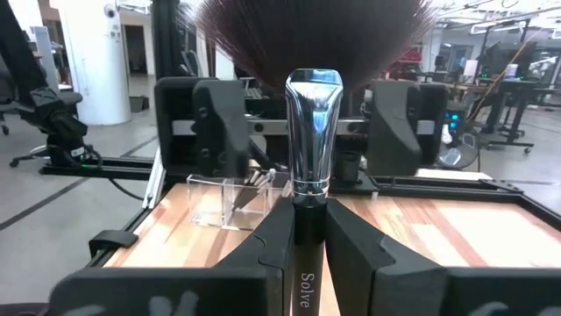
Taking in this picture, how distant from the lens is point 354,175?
59.1 cm

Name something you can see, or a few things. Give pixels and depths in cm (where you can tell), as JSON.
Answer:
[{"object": "clear tray", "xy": [215, 197]}, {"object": "fan-headed brush", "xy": [315, 124], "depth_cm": 9.0}]

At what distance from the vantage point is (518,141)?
3981mm

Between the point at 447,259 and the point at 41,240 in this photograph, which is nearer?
the point at 447,259

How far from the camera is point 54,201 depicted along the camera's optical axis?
205.0 cm

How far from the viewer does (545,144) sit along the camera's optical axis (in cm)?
426.8

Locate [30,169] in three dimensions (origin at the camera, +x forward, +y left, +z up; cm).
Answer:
(252.0, 224.4, -9.0)

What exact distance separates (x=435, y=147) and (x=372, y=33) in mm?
119

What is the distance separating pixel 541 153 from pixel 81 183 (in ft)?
17.85

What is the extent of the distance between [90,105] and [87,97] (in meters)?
0.10

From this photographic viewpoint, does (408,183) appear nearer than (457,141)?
Yes

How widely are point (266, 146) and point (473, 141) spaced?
361.2 centimetres

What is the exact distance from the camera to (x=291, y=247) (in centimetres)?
7.6

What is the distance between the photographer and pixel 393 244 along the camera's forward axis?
0.07 m

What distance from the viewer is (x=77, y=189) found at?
88.34 inches

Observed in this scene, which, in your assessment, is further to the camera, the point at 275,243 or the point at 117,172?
the point at 117,172

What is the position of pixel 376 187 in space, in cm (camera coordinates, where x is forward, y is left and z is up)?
(57.8, -19.3, -5.6)

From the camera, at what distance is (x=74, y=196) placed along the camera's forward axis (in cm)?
213.7
